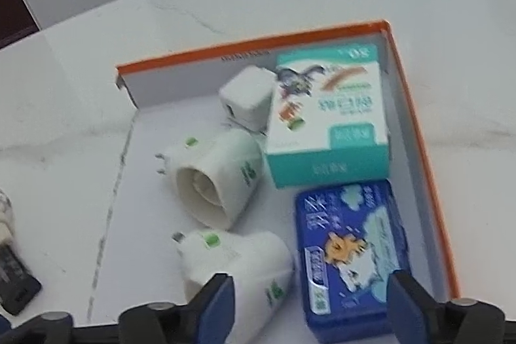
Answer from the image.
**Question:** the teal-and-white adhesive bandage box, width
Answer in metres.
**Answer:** 0.068 meters.

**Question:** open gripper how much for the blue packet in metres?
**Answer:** 0.058 meters.

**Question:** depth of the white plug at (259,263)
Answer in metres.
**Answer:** 0.249 meters.

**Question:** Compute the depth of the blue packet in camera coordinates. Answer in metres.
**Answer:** 0.267 meters.

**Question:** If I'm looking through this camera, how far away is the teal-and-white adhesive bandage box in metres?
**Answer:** 0.274 meters.

